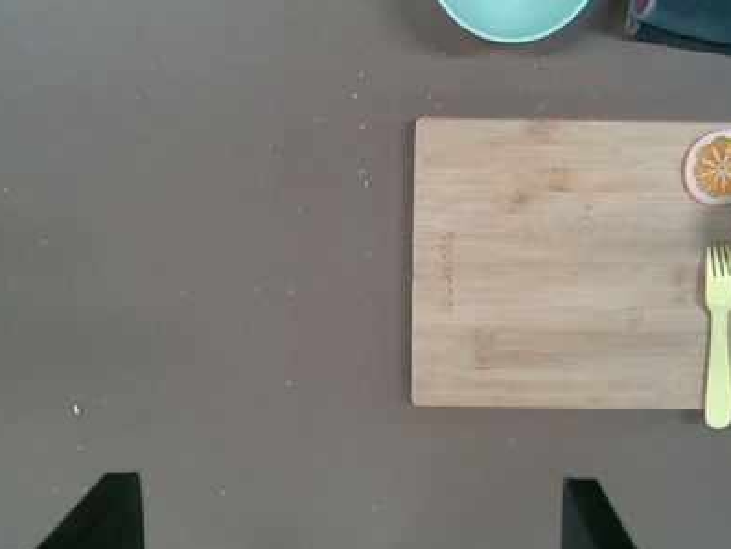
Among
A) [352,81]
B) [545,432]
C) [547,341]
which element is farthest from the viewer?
[545,432]

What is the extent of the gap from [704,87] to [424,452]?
1.236 feet

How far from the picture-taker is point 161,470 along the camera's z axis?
652 millimetres

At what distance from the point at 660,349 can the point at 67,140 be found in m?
0.503

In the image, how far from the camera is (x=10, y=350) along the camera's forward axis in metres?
0.627

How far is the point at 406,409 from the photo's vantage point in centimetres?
61.7

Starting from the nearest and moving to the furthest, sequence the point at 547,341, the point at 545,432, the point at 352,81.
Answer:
the point at 352,81, the point at 547,341, the point at 545,432

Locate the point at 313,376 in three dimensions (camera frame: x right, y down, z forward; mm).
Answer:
(-43, 86, 614)

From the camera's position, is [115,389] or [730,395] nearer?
[730,395]

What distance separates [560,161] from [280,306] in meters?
0.254

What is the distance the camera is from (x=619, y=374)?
1.900 ft

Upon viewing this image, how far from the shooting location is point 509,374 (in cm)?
58.6

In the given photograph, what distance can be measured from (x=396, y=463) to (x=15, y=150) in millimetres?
408

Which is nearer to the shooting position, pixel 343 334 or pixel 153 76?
pixel 153 76

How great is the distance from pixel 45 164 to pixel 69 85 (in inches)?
2.64

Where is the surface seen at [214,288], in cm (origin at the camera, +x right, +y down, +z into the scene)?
(-12.4, 1.1, 59.7)

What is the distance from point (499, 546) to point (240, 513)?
23.7 cm

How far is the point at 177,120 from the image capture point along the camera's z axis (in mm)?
557

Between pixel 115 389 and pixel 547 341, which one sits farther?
pixel 115 389

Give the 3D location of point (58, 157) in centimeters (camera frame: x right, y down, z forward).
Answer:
(-24.3, -9.3, 57.3)

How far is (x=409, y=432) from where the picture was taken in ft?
2.046

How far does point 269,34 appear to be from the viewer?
20.96 inches

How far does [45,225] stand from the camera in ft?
1.940
